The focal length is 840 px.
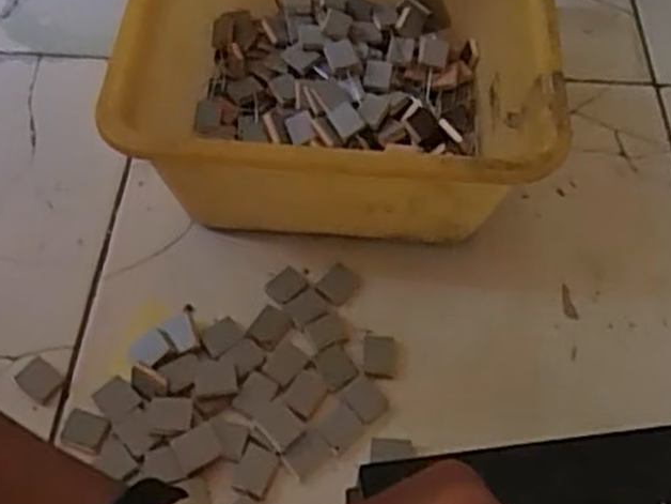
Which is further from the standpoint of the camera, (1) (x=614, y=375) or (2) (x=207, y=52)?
(2) (x=207, y=52)

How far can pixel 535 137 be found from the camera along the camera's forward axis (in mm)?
478

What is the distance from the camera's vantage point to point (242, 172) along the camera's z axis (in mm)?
475

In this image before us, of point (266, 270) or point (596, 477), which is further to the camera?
point (266, 270)

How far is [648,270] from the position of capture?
0.568 metres

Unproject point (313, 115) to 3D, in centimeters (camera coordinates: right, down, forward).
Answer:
(-1.6, -9.8, 59.1)

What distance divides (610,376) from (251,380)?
214 mm

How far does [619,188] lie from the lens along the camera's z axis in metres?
0.606

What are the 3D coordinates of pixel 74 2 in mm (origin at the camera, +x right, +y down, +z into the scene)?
(-228, -217, 708)

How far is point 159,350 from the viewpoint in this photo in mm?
519

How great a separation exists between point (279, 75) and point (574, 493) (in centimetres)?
37.5

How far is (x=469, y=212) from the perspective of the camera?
0.522 m

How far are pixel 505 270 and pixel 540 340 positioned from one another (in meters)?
0.053

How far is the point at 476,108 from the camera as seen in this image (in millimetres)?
619

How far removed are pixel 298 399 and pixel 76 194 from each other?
21.9cm

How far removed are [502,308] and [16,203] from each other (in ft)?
1.113

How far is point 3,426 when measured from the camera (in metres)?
0.316

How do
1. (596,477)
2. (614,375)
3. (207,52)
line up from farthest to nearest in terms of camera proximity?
(207,52)
(614,375)
(596,477)

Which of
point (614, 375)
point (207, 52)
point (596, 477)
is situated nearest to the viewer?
point (596, 477)

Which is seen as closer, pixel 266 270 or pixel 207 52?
pixel 266 270

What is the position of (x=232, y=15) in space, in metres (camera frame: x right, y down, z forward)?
(-0.082, -0.188, 0.653)

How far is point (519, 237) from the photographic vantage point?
1.911 ft

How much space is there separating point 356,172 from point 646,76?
0.326m
